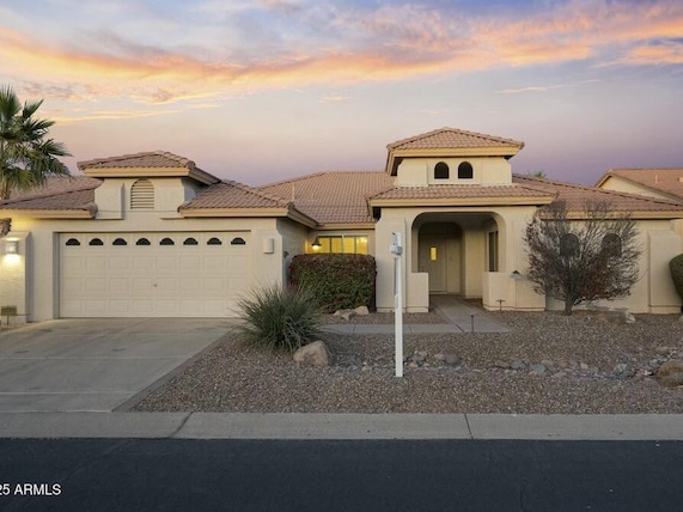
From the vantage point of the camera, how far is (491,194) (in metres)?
15.5

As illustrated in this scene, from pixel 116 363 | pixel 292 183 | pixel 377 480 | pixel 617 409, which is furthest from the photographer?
pixel 292 183

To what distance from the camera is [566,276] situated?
44.9 feet

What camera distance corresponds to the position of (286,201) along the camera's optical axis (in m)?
15.2

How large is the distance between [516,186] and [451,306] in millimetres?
4212

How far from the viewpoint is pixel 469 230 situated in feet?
66.7

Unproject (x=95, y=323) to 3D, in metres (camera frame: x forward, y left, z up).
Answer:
(14.25, 6.40, -1.76)

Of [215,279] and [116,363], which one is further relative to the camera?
[215,279]

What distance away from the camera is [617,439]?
553 cm

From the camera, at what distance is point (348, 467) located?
16.1 ft

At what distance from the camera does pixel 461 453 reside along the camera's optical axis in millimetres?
5198

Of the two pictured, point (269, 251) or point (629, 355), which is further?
point (269, 251)

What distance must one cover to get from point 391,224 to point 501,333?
5172 mm

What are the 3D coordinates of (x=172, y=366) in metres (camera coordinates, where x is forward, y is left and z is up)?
(9.21, 2.84, -1.87)

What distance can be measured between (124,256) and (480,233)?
12364 millimetres

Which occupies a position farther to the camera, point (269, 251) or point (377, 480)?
point (269, 251)

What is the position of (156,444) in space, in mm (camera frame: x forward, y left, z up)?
(5627, 1908, -1941)

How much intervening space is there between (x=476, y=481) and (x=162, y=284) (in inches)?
488

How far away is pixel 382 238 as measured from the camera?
15877 millimetres

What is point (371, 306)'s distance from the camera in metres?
16.0

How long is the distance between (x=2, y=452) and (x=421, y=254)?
1794 cm

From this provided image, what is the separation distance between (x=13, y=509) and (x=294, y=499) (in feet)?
7.01

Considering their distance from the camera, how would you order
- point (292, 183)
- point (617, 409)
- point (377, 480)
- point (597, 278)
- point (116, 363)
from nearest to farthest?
point (377, 480) → point (617, 409) → point (116, 363) → point (597, 278) → point (292, 183)
